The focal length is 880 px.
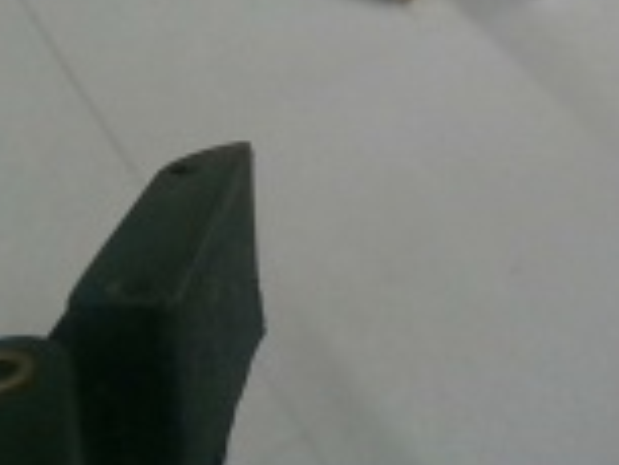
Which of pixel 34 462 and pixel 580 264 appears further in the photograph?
pixel 580 264

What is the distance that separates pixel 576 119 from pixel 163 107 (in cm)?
10.7

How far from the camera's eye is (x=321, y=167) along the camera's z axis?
8.53 inches

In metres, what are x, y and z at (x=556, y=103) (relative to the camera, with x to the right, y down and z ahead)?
(0.065, -0.034, 0.225)

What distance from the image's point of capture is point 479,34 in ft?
0.780

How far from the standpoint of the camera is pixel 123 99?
0.228 meters

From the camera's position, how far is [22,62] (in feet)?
0.772

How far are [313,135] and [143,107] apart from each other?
0.044 metres

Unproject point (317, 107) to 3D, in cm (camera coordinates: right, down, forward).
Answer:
(0.3, -3.3, 22.6)

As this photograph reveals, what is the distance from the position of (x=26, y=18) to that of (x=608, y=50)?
0.160m

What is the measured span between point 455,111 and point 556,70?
1.27 inches

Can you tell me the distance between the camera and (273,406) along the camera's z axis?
0.613 ft

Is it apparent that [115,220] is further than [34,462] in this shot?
Yes

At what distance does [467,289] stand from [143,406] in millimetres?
133

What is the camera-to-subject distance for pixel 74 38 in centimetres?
23.9

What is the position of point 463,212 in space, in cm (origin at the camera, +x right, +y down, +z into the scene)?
(3.7, -0.5, 21.0)

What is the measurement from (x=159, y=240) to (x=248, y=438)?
0.360 feet

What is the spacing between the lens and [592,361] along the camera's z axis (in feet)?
0.623

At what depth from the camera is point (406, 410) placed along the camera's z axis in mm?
186

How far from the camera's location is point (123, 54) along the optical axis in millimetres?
236
